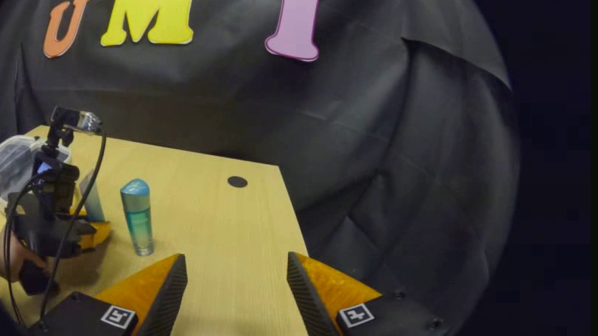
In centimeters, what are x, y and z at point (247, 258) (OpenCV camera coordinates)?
(-8.3, 18.1, 39.3)

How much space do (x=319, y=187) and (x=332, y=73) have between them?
466 mm

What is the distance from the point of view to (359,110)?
81.0 centimetres

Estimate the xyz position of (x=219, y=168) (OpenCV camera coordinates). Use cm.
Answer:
(-23.0, -0.2, 68.2)

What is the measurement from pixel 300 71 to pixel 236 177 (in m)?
0.409

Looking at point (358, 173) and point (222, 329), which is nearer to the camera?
point (222, 329)

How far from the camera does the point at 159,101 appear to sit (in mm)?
631

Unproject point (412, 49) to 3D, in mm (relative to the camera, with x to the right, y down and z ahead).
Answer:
(485, -509, 764)

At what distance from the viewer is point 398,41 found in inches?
29.04

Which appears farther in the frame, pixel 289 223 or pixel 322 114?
pixel 322 114

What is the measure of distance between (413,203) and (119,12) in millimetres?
1263

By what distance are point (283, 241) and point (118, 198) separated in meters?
0.370

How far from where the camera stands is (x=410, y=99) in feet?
2.709

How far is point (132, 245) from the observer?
31.4 cm

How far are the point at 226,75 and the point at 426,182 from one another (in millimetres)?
773

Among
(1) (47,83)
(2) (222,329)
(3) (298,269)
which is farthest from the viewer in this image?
(1) (47,83)

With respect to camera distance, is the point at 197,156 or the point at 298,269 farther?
the point at 197,156

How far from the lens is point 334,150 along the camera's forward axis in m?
0.856

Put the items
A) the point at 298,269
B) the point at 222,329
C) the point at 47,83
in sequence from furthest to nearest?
the point at 47,83, the point at 222,329, the point at 298,269

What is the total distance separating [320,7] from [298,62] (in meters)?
0.234

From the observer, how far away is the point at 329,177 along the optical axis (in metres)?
0.909

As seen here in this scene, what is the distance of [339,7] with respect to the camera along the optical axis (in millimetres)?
622

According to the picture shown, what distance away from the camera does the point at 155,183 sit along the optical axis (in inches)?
19.87
